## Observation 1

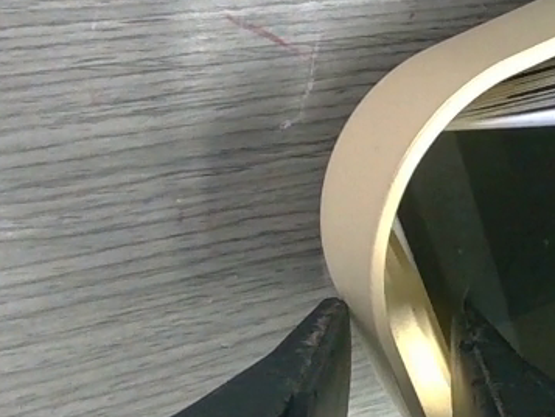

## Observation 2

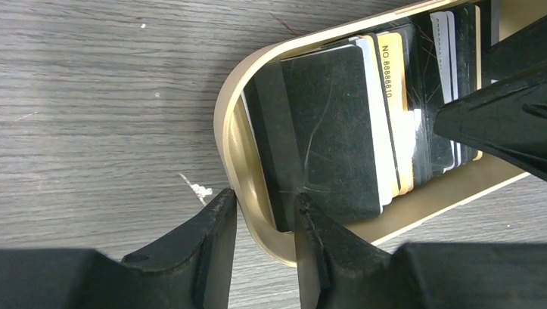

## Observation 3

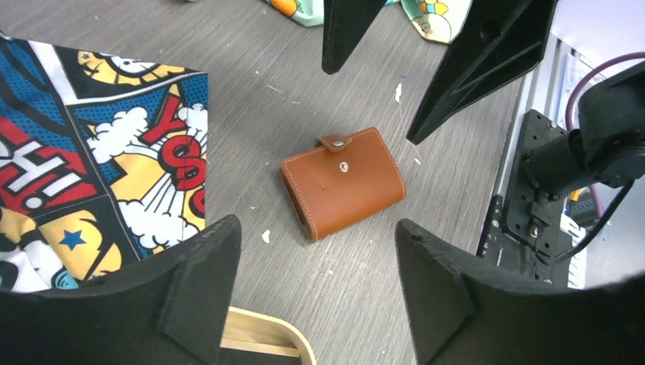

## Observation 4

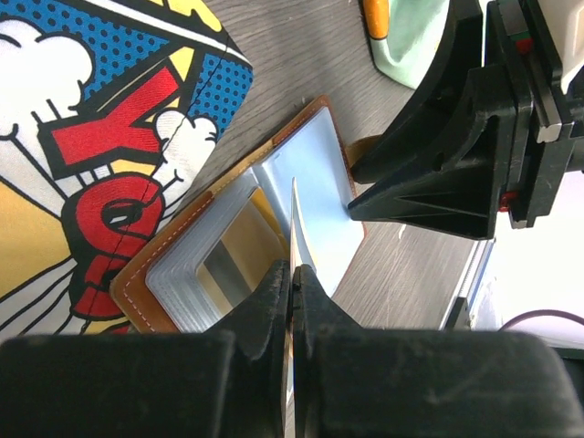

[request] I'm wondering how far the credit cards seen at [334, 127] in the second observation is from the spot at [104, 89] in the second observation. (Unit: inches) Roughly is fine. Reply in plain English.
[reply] Between the spot at [104, 89] in the second observation and the credit cards seen at [334, 127] in the second observation, the distance is 4 inches.
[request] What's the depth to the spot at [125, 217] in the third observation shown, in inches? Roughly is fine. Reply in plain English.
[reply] The depth at the spot at [125, 217] in the third observation shown is 9 inches.
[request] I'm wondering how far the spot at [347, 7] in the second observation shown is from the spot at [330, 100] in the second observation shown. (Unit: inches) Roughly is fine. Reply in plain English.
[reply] Taking depth into account, the spot at [330, 100] in the second observation shown and the spot at [347, 7] in the second observation shown are 2 inches apart.
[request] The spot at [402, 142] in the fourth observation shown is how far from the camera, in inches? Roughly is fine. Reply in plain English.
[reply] The spot at [402, 142] in the fourth observation shown has a depth from the camera of 9 inches.
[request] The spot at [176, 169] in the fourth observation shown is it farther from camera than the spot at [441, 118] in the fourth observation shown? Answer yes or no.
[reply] no
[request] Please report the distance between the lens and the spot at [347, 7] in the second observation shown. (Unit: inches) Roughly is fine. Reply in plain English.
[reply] Along the camera's viewing axis, the spot at [347, 7] in the second observation shown is 7 inches out.
